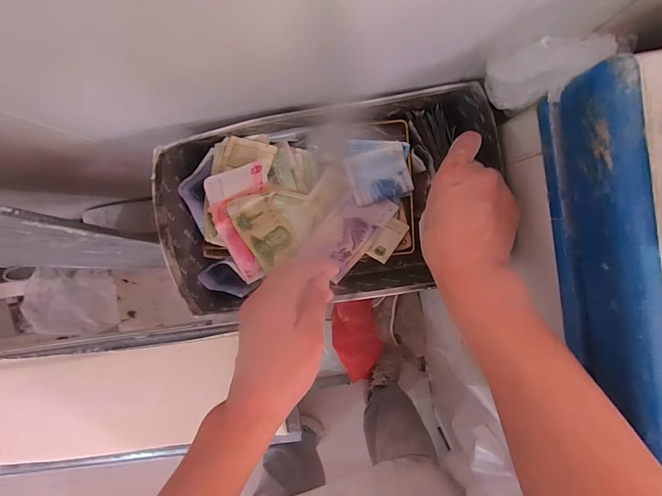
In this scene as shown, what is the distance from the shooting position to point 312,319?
0.964 ft

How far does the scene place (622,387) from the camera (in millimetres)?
243

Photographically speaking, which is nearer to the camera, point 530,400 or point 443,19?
point 530,400

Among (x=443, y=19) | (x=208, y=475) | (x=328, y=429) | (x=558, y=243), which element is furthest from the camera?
(x=328, y=429)

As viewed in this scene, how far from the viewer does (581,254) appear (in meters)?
0.26

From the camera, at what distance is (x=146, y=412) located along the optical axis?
780 mm

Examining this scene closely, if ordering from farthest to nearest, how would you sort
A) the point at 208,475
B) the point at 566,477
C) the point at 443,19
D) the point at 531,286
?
the point at 443,19 → the point at 531,286 → the point at 208,475 → the point at 566,477

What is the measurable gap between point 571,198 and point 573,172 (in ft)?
0.07

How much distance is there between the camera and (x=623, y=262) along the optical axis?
0.22 metres

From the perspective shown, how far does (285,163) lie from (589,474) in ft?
1.32

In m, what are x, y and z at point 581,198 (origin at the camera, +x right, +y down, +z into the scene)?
(0.182, -0.036, 0.251)

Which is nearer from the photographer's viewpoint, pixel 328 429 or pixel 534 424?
pixel 534 424

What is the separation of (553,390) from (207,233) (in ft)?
1.19

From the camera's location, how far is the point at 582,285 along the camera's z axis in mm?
265

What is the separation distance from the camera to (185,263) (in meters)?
0.41

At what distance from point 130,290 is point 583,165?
49.62 inches

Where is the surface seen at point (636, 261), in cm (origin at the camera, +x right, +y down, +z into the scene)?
(19.3, 0.9, 21.9)

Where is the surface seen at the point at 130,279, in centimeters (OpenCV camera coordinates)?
(-66.8, 10.5, 115.5)

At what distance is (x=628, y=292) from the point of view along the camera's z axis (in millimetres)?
224

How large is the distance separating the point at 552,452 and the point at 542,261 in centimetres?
17.0

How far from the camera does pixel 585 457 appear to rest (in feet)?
0.69

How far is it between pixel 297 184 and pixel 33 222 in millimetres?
293

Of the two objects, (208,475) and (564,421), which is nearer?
(564,421)
